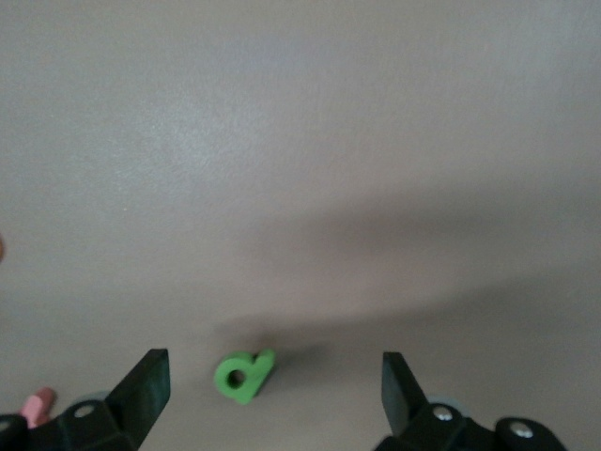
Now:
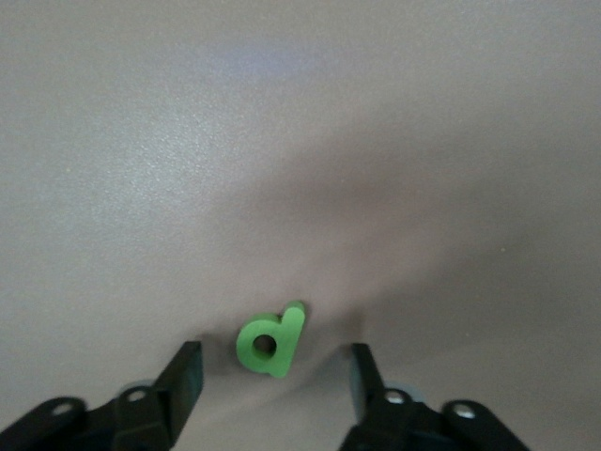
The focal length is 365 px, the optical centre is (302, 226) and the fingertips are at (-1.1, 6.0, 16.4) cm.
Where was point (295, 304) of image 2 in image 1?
[268, 352]
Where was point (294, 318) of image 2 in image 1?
[264, 364]
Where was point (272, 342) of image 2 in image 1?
[243, 377]
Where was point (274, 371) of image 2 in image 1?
[240, 398]
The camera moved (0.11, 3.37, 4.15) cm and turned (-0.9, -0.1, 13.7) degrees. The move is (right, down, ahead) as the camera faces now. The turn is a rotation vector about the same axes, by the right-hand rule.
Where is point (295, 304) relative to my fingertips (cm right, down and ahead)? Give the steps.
Match in image 1: (268, 352)
Lens distortion: small
Corrected for the turn = (268, 352) rotated by (0.9, 0.1, -13.7) degrees = (299, 350)
Shift in y = 350 - 304 = 46 px
Pixels from centre = 350 - 226 = 124 px
Depth = (focal length · move down - pixels from centre · move ahead) / shift = (365 · 3.37 - 124 · 4.15) / 46 = (1230.05 - 514.6) / 46 = 715.45 / 46 = 15.6 cm
Right of the camera = (x - centre x) · depth / focal length = (295 - 302) · 15.6 / 365 = -0.3 cm
Down from the camera = (y - centre y) · depth / focal length = (304 - 226) · 15.6 / 365 = 3.3 cm
Offset = (right, down, depth) - fingertips = (-0.3, 3.3, 15.6) - (-1.1, 6.0, 16.4) = (0.8, -2.7, -0.8) cm
Would the fingertips close on that exact spot? no
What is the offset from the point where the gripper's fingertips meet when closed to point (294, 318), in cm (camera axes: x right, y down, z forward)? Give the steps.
Match in image 1: (264, 364)
Lens distortion: small
Corrected for the turn = (264, 364) rotated by (0.9, 0.1, -13.7) degrees = (298, 362)
Shift in y = 362 - 318 = 44 px
Pixels from centre = 362 - 226 = 136 px
Depth = (focal length · move down - pixels from centre · move ahead) / shift = (365 · 3.37 - 136 · 4.15) / 44 = (1230.05 - 564.4) / 44 = 665.65 / 44 = 15.1 cm
Right of the camera = (x - centre x) · depth / focal length = (294 - 302) · 15.1 / 365 = -0.3 cm
Down from the camera = (y - centre y) · depth / focal length = (318 - 226) · 15.1 / 365 = 3.8 cm
Offset = (right, down, depth) - fingertips = (-0.3, 3.8, 15.1) - (-1.1, 6.0, 16.4) = (0.8, -2.2, -1.3) cm
Would the fingertips close on that exact spot? no
